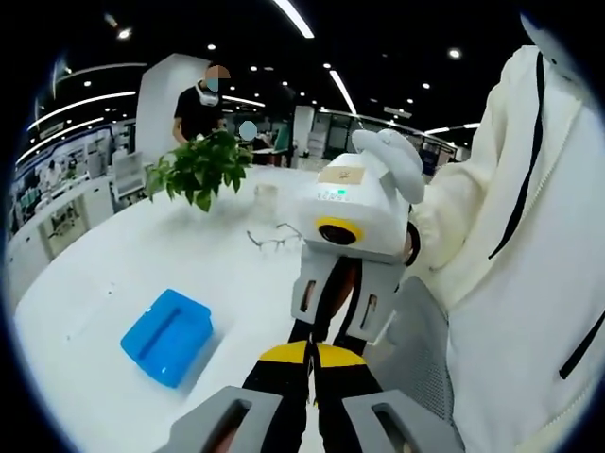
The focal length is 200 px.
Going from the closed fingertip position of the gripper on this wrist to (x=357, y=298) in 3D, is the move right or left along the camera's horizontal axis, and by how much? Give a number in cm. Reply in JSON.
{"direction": "right", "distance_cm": 2.9}

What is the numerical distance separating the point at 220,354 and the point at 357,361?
1.007 feet

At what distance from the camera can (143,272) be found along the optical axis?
39.6cm

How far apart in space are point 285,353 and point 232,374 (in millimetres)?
261

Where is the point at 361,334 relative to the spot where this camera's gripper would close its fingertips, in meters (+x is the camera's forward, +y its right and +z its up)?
(0.014, 0.031, -0.005)

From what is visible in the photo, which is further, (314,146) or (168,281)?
(314,146)

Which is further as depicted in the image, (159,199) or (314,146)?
(314,146)

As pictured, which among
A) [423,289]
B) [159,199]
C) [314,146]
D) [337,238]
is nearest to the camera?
[337,238]

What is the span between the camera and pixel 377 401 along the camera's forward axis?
4.9cm

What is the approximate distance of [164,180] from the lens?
506 mm

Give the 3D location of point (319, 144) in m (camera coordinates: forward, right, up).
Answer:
(5.260, 0.187, 2.910)

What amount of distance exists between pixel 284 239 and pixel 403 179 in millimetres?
566

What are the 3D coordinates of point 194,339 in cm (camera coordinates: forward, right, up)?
(26.4, -19.9, -15.7)

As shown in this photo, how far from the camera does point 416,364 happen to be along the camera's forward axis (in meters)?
0.236

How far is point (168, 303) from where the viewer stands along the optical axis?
1.039ft

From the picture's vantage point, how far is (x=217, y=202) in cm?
83.0

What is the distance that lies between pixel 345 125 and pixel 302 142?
1361 millimetres

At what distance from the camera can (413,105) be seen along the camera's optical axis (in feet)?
11.382

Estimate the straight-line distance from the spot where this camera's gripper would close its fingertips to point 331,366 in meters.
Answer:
0.036

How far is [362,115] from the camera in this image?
185.44 inches

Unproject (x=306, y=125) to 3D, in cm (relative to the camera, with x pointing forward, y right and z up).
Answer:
(497.9, -19.4, 345.2)

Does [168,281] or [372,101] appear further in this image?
[372,101]

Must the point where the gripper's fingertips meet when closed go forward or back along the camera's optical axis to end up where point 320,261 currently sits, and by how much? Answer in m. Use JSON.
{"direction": "forward", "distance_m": 0.043}

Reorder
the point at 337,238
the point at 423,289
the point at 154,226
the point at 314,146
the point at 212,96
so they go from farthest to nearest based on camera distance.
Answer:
the point at 314,146 → the point at 212,96 → the point at 154,226 → the point at 423,289 → the point at 337,238

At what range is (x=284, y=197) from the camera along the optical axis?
3.194ft

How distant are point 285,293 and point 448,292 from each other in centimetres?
33.4

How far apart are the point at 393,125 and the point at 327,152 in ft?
7.204
